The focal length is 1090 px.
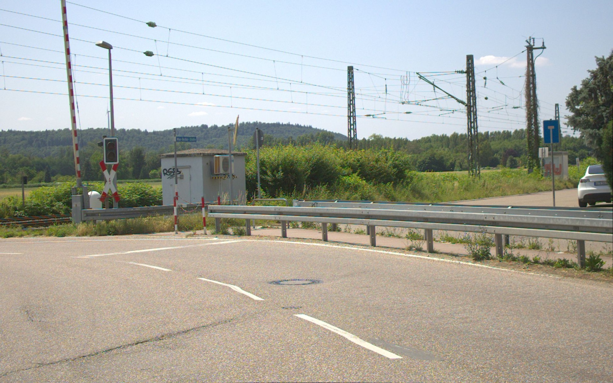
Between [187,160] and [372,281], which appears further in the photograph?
[187,160]

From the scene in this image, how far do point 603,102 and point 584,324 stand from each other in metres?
20.0

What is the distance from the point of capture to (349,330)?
1063cm

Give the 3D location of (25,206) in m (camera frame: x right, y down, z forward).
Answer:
(-14.21, 0.93, 55.72)

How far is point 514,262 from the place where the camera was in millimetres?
16634

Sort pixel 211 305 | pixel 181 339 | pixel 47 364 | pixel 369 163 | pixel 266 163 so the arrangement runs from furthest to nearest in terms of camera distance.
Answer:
pixel 369 163 > pixel 266 163 > pixel 211 305 > pixel 181 339 > pixel 47 364

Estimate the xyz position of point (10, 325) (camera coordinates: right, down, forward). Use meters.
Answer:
(-3.07, 1.43, 11.44)

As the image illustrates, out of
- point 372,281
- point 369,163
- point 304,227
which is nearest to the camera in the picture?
point 372,281

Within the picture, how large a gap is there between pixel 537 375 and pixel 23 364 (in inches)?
163

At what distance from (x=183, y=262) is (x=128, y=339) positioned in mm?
8838

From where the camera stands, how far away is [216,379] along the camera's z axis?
821 cm

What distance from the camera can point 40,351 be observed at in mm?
9621

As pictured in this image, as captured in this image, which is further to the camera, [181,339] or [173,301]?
[173,301]

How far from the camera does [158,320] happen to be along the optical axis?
11.5 meters

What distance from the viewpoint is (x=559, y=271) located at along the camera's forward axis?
15.4 meters

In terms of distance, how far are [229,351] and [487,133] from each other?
208 feet

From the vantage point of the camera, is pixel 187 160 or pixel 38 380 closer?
pixel 38 380

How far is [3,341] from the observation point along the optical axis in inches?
405

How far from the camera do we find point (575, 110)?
29.8 meters

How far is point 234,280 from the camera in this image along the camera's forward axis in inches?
620

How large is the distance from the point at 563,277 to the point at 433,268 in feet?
7.88

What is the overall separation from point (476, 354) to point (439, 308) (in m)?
3.08

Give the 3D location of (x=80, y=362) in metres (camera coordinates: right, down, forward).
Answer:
(-1.88, 1.45, 9.16)
